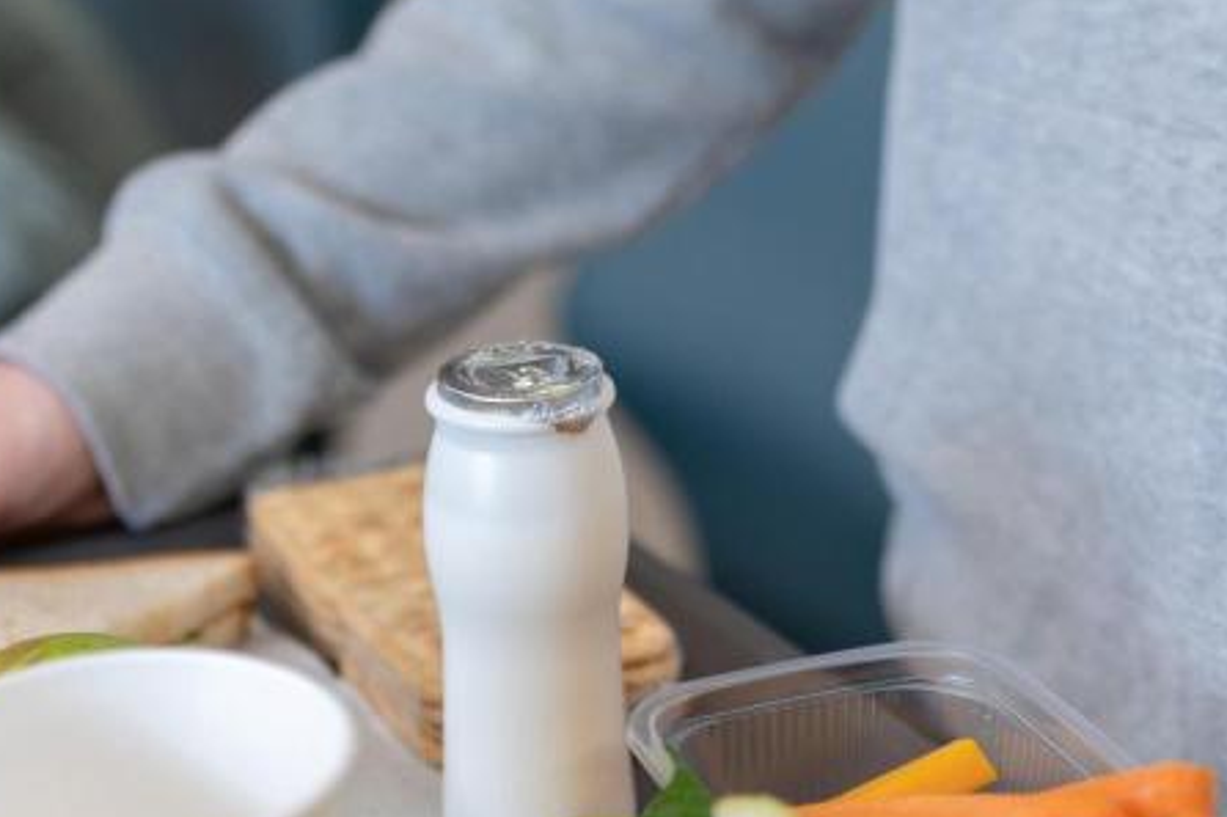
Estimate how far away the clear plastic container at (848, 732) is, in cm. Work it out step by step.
Endpoints: (633, 754), (1104, 732)
Real size ≈ 15.3 cm
Size in the image = √((1104 − 633)² + (754 − 732)²) = 472 px
Focal length ≈ 2330 px
Depth = focal length × real size ÷ size in the image = 2330 × 15.3 ÷ 472 = 75.5 cm
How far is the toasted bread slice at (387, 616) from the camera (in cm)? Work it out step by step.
Endpoints: (255, 492), (629, 709)
Real size ≈ 16.6 cm
Size in the image = √((629 − 255)² + (709 − 492)²) = 432 px
Depth = focal length × real size ÷ size in the image = 2330 × 16.6 ÷ 432 = 89.5 cm
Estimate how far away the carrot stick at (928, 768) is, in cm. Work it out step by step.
Endpoints: (844, 792), (997, 779)
Real size ≈ 4.7 cm
Size in the image = √((997 − 844)² + (792 − 779)²) = 154 px
Depth = focal length × real size ÷ size in the image = 2330 × 4.7 ÷ 154 = 71.1 cm
